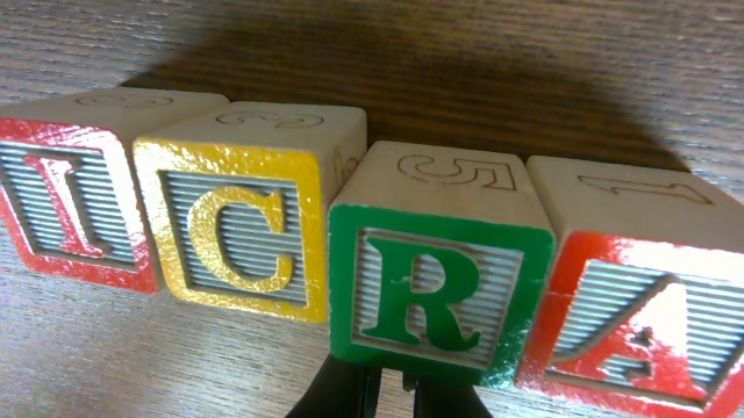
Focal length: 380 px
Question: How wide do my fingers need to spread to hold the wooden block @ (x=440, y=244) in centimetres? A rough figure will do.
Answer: 3

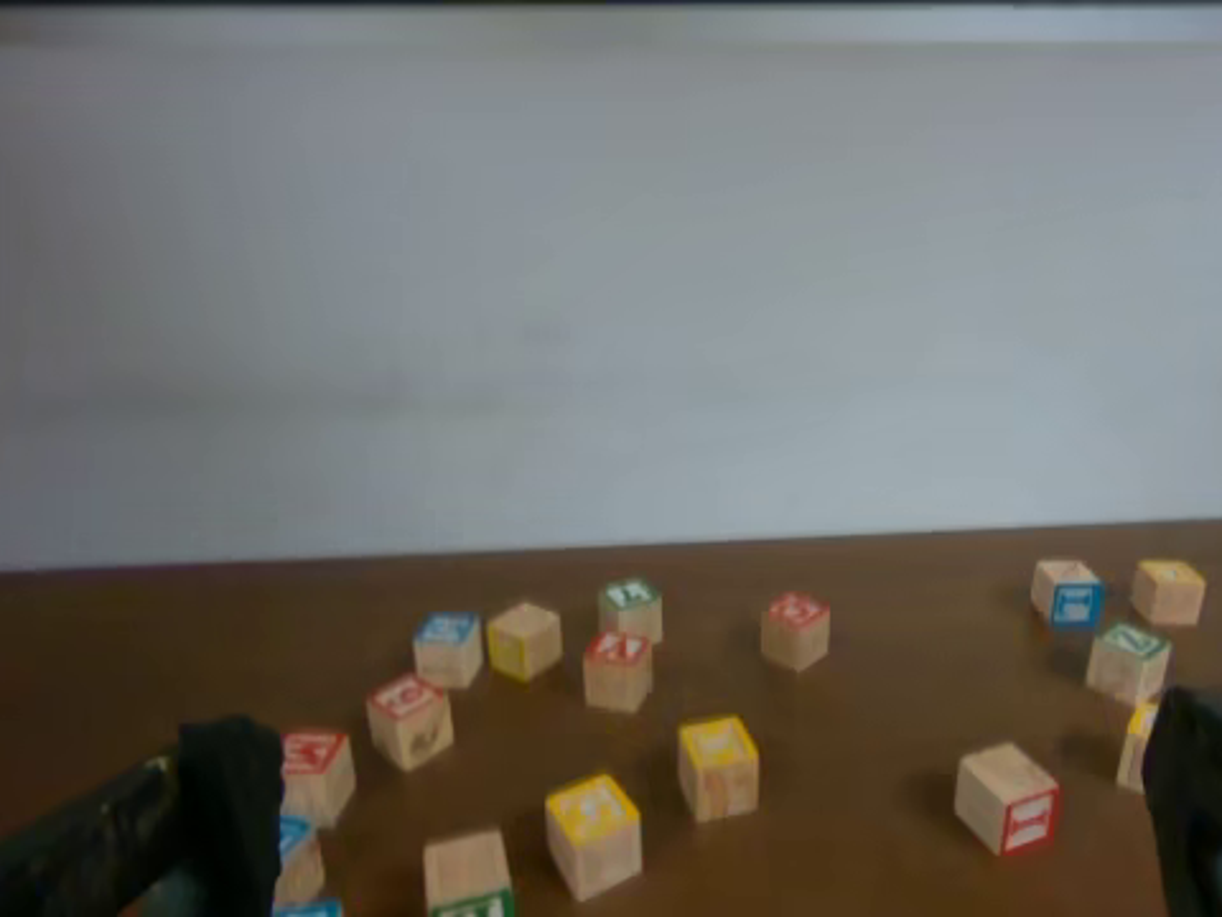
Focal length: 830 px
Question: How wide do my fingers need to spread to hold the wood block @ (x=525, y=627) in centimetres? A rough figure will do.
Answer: 4

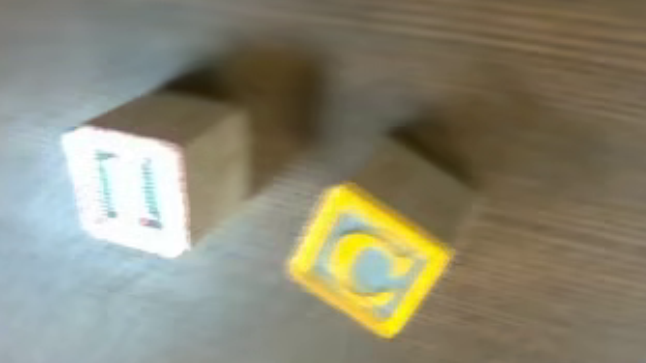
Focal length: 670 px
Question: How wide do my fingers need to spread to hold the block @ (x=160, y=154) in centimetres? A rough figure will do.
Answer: 5

